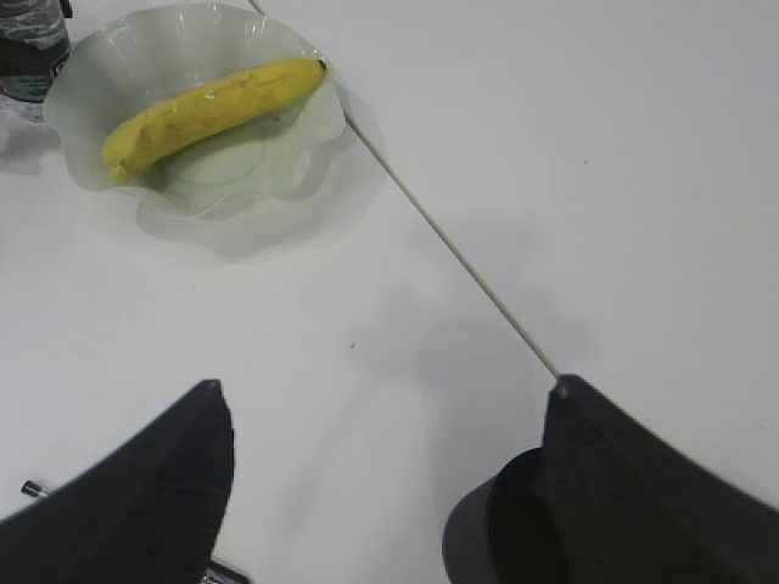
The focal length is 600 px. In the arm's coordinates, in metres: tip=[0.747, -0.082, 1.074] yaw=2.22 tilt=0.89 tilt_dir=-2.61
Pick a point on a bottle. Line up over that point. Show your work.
Bottle: at (33, 33)
Where the gripper would land: (315, 510)
Gap right in the image ~ -0.207 m
Gap up in the image ~ 0.301 m
Image right, in the arm's axes = (cos(yaw), sin(yaw)) = (cos(2.22), sin(2.22)) = (-0.605, 0.797)
Image up, in the arm's axes = (-sin(yaw), cos(yaw)) = (-0.797, -0.605)
Move = gap right * image right + gap up * image up = -0.207 * (-0.605, 0.797) + 0.301 * (-0.797, -0.605) = (-0.115, -0.347) m
Goal = tip + move = (0.747, -0.082) + (-0.115, -0.347) = (0.632, -0.429) m
Length of the move = sqrt((-0.115)**2 + (-0.347)**2) = 0.366 m
Lined up already (within 0.02 m)? 0.366 >= 0.02, so no
